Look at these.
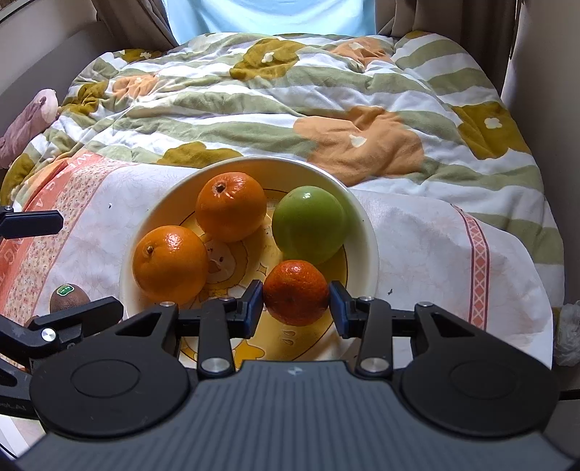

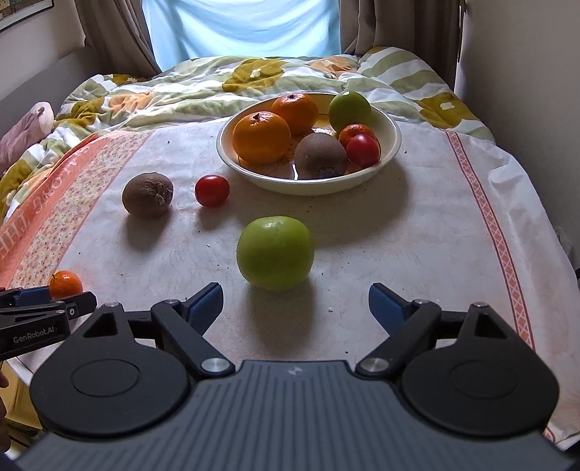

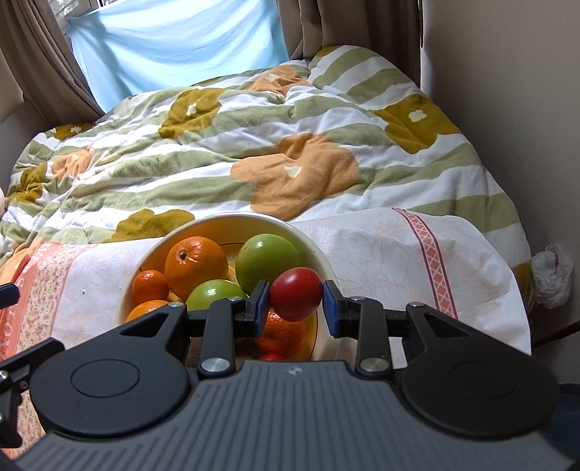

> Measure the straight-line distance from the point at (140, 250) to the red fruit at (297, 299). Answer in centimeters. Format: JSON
{"value_cm": 26.0}
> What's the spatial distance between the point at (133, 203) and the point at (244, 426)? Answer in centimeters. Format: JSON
{"value_cm": 75.2}
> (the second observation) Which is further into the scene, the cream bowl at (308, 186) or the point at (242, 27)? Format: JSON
{"value": "point at (242, 27)"}
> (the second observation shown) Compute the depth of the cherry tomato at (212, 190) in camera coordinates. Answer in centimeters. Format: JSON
{"value_cm": 24.4}
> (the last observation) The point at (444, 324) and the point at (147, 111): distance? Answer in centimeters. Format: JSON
{"value_cm": 115.4}
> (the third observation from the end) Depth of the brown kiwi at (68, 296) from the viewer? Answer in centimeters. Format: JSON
{"value_cm": 17.8}
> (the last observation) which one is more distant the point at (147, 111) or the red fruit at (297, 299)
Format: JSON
{"value": "point at (147, 111)"}
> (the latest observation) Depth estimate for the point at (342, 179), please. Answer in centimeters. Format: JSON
{"value_cm": 55.7}
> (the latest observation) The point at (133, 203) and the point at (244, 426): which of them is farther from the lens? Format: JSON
{"value": "point at (133, 203)"}
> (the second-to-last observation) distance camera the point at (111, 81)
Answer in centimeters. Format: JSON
{"value_cm": 109.5}
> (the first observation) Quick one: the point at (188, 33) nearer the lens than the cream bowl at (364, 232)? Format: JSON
{"value": false}
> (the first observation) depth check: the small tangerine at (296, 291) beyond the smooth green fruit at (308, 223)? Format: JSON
{"value": false}
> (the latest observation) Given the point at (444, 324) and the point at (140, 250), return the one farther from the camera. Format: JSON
{"value": "point at (140, 250)"}
